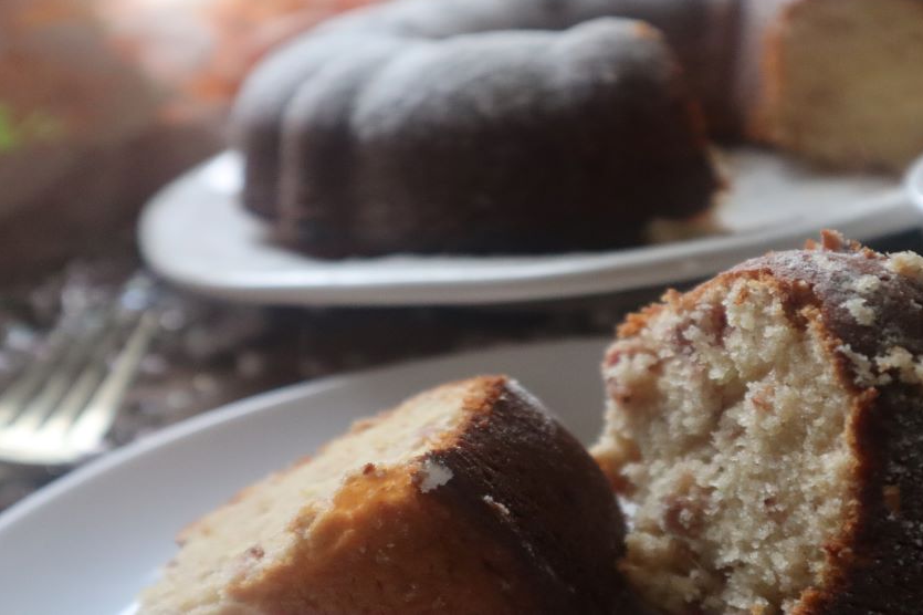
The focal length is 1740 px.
* **distance camera to the white dessert plate @ (276, 274) (inches):** 18.6
* **range to the bundt cake @ (475, 143) (inches):** 19.4
* **point (436, 174) z-depth (inches):** 19.6
* **depth to point (337, 187) (inches):** 20.6
* **depth reading for point (565, 138) (inches):** 19.3
* **viewer distance to point (680, 112) (inches):** 19.6
